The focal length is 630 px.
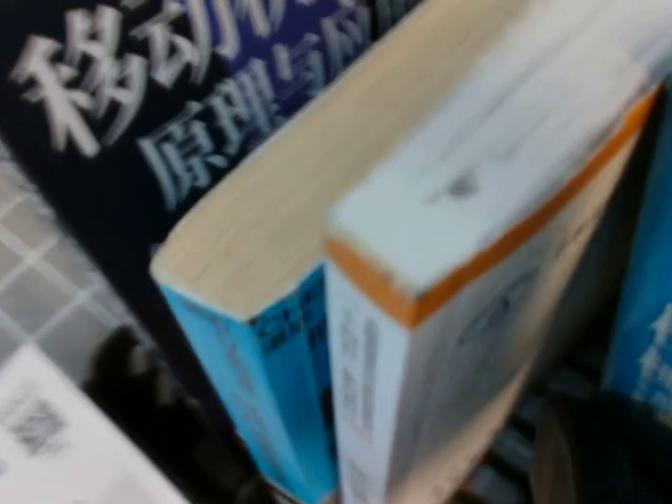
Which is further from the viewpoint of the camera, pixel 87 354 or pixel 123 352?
pixel 87 354

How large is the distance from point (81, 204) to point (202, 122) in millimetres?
43

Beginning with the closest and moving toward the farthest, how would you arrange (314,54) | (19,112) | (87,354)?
1. (19,112)
2. (314,54)
3. (87,354)

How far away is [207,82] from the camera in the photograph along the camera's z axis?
183 millimetres

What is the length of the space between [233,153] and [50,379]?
0.539ft

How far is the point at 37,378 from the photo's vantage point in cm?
29.8

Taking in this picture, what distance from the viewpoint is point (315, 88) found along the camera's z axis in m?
0.217

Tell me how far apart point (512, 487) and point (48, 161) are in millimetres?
242

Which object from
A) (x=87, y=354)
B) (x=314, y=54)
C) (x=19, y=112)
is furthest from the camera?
(x=87, y=354)

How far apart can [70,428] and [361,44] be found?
20.6 cm

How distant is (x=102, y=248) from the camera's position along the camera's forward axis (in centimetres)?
17.7

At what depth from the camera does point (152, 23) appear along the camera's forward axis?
16.3 centimetres

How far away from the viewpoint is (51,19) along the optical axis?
0.144 metres

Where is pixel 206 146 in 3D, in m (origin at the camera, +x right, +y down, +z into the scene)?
(-0.037, -0.037, 0.191)

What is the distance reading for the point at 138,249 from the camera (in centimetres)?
18.6

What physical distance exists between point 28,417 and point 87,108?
0.606 ft

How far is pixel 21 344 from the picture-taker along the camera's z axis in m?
0.375

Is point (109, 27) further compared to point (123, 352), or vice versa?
point (123, 352)

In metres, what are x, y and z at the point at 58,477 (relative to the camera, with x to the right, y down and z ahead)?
(-0.117, 0.089, 0.273)

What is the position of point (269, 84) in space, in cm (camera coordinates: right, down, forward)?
(-1.9, -5.8, 20.0)

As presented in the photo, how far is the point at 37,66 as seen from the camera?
0.146 m

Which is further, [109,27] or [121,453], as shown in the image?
[121,453]

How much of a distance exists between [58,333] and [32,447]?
110 millimetres
